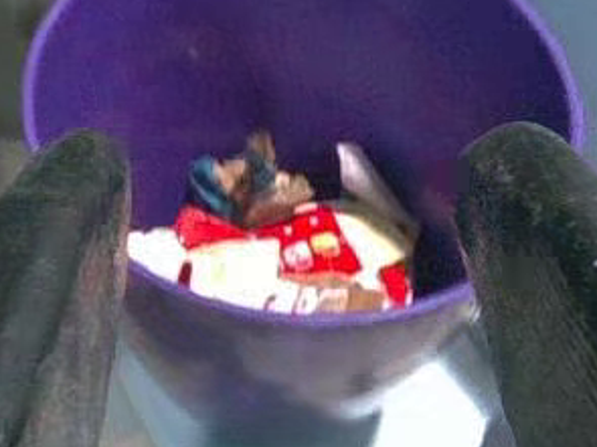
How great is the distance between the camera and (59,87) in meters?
0.437

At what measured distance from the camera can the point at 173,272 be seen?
1.771ft

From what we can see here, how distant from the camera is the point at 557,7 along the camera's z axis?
0.483 m

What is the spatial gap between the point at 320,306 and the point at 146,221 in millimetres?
141

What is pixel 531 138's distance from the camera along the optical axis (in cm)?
9.2

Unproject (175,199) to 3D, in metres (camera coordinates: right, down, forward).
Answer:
(-0.093, -0.019, 0.611)

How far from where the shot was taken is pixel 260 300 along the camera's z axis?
56.6 centimetres

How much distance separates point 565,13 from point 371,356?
24.3cm

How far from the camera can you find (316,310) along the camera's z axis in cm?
55.5

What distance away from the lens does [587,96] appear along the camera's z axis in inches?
19.14

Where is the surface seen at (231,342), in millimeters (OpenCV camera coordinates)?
(-30, 51, 368)

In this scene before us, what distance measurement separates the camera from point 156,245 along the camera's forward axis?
1.774 feet

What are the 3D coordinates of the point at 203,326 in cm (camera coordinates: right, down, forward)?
(-4.2, 4.4, 36.1)

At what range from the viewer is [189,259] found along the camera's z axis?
55.4cm

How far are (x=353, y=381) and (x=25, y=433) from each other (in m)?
0.360

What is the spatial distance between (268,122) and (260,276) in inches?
4.55

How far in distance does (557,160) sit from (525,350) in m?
0.020
